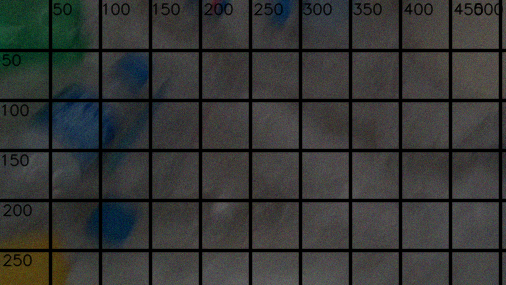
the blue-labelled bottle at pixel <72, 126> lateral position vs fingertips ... left 16.0cm
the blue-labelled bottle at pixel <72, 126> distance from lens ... 33.2cm
